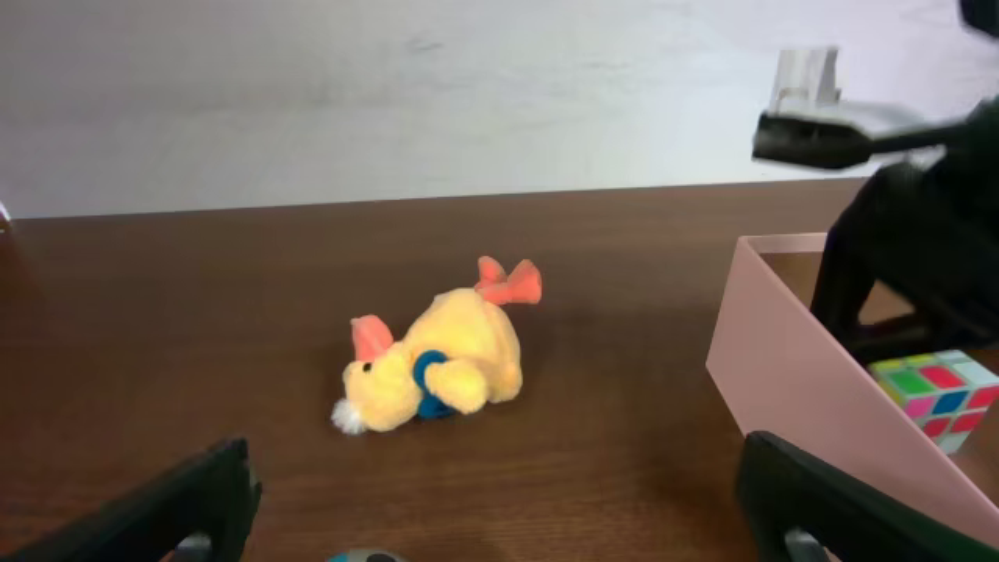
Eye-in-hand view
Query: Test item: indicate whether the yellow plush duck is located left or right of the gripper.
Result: left
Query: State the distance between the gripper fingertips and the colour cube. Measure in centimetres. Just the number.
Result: 24.9
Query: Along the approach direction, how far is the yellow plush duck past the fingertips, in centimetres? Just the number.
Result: 17.2
